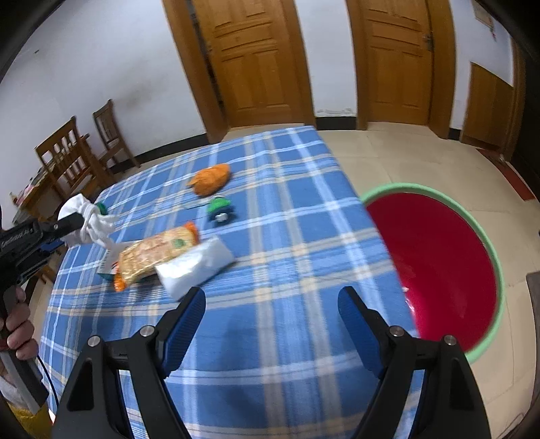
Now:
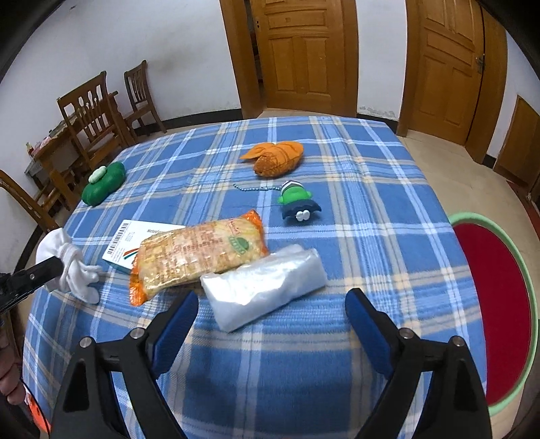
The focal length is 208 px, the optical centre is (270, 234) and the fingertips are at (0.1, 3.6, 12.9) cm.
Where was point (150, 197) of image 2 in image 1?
[127, 226]
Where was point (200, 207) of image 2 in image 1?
[160, 226]
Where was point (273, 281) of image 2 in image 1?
[194, 260]
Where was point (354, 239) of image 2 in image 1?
[261, 227]
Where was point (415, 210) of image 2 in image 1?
[320, 194]
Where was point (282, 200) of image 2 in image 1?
[210, 210]
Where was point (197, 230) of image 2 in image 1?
[153, 238]
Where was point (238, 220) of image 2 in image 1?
[178, 228]
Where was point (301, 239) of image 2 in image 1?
[222, 234]
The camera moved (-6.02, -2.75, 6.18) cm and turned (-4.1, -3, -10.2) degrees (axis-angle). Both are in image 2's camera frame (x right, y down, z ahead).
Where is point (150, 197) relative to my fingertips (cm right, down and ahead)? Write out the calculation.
Match in image 1: (127, 226)
Lens distortion: too large to triangulate
Depth ≈ 22.4 cm
Right of the camera ≈ -15.0 cm
Down from the camera ≈ -4.6 cm
Offset = (right, down, depth) − fingertips = (-15.0, -4.6, 22.4) − (0.1, 3.6, 12.9) = (-15.1, -8.2, 9.5) cm
If I closed now, would that point be between the fingertips? no
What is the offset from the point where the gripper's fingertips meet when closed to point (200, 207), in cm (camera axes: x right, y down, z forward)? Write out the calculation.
Match in image 1: (160, 226)
Lens distortion: too large to triangulate
Depth ≈ 19.8 cm
Right of the camera ≈ -7.0 cm
Down from the camera ≈ -2.7 cm
Offset = (right, down, depth) − fingertips = (-7.0, -2.7, 19.8) − (0.1, 3.6, 12.9) = (-7.1, -6.3, 6.9) cm
If I closed now, would that point be between the fingertips? no
